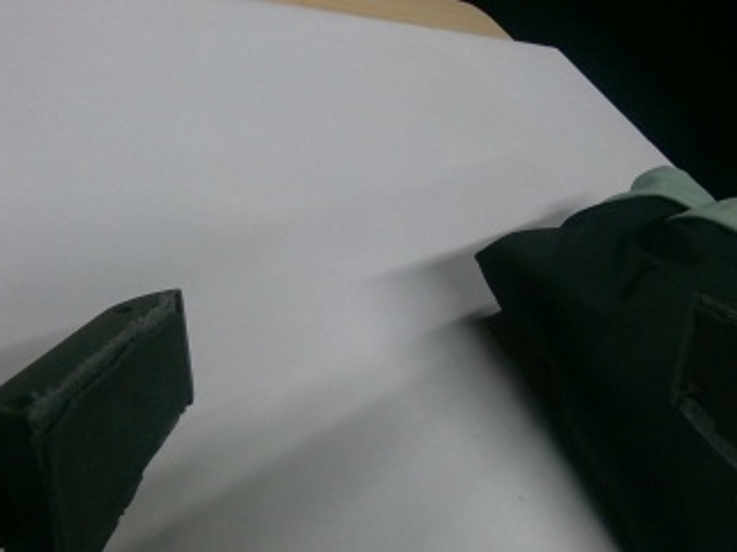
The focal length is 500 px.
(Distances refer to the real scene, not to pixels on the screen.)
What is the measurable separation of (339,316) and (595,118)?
1.124 feet

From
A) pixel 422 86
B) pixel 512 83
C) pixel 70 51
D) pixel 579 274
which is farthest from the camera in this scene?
pixel 512 83

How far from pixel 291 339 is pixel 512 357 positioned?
8.6cm

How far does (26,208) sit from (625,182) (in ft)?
1.147

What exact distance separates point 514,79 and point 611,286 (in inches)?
10.43

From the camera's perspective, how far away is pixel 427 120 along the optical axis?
263 mm

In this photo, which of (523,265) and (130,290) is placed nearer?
(130,290)

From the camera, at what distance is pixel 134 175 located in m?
0.154

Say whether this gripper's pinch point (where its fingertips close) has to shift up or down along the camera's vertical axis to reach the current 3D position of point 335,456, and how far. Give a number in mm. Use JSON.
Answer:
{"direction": "down", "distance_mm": 39}

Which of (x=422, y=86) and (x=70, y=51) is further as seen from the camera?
(x=422, y=86)

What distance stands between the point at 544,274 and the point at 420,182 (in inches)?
3.55

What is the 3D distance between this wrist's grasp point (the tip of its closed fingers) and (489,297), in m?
0.091

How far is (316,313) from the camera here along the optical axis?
154 millimetres

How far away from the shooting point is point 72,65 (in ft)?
0.555

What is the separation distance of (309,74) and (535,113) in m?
0.181

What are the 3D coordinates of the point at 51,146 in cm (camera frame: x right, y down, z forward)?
(-9.1, -3.8, 14.7)

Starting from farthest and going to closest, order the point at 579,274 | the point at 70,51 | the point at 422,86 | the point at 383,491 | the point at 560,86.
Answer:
the point at 560,86, the point at 422,86, the point at 70,51, the point at 579,274, the point at 383,491

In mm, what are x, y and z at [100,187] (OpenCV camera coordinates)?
(-77, -26, 146)

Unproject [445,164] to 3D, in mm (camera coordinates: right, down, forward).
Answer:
(38, -55, 245)

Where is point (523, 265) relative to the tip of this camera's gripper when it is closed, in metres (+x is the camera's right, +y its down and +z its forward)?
(0.034, -0.011, 0.040)

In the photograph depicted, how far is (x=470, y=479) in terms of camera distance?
144 mm

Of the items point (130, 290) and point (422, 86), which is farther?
point (422, 86)

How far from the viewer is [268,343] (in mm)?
141

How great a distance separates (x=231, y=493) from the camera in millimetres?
114

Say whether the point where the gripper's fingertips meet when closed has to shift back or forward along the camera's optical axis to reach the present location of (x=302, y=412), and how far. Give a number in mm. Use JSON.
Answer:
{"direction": "forward", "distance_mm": 20}

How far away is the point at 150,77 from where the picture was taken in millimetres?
184

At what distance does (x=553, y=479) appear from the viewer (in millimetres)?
159
